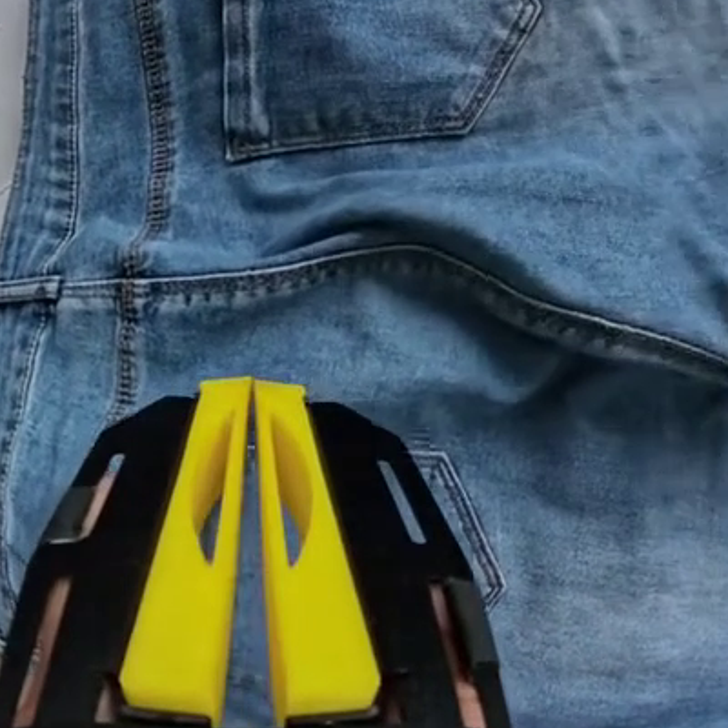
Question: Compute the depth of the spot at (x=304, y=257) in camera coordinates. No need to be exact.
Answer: 194 mm

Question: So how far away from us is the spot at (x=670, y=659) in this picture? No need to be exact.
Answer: 197 mm

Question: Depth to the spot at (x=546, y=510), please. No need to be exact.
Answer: 202 mm

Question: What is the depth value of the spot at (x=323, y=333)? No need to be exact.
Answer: 200 mm

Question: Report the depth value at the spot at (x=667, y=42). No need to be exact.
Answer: 203 mm

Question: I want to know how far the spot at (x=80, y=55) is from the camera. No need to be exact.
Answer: 202 mm

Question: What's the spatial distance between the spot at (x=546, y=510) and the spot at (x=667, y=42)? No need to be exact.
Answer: 226 mm

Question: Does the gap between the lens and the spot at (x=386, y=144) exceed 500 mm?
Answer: no

